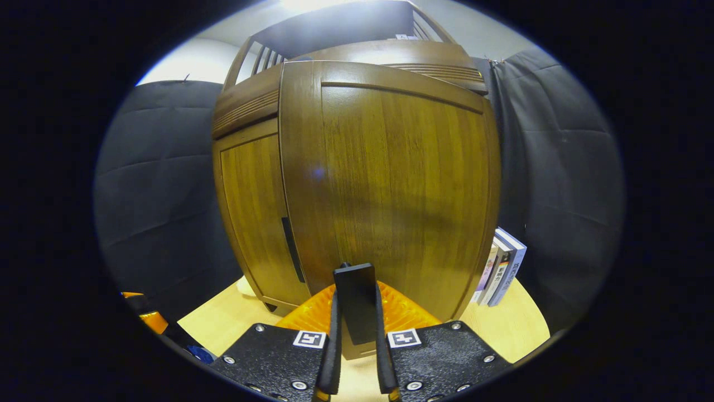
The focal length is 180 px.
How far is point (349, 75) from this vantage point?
110mm

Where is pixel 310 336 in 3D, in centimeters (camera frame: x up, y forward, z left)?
(-7.5, 6.4, 2.4)

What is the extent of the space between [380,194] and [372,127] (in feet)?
0.204

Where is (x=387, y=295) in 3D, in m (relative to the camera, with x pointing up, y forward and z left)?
(-0.081, 0.124, -0.023)

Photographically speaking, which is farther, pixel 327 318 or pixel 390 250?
pixel 390 250

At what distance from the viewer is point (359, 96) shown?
0.393 ft

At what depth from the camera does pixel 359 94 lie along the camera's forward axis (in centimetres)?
11.9

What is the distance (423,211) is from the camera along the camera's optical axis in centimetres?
14.7

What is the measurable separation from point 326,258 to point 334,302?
46 mm

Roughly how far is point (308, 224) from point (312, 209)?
0.014 m

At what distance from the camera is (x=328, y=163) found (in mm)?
132

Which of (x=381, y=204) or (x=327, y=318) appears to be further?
(x=381, y=204)

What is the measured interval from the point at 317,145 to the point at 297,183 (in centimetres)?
3.7

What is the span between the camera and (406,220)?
0.481 feet

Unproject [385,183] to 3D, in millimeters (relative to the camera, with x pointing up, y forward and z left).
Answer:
(20, 142, -22)

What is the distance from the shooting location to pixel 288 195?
0.129 meters

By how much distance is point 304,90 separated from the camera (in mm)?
108

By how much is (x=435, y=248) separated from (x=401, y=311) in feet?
0.279

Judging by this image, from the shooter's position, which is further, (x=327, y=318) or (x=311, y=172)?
(x=311, y=172)

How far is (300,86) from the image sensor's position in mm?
106

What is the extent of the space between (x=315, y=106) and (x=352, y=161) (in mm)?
59
